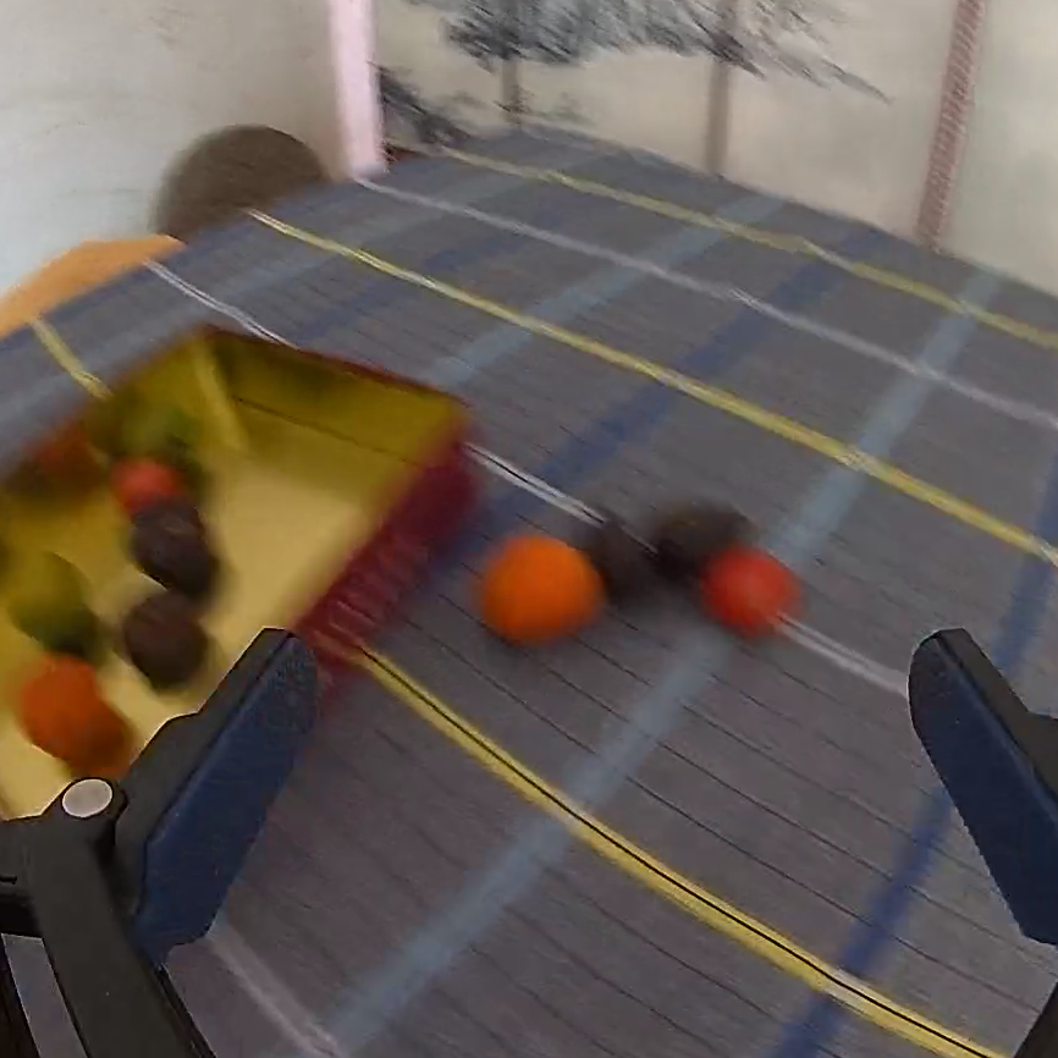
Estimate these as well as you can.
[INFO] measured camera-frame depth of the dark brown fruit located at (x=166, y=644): 22.9 cm
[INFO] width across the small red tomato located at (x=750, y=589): 3.4 cm
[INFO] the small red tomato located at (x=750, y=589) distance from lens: 26.0 cm
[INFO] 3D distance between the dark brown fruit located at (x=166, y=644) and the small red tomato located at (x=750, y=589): 21.4 cm
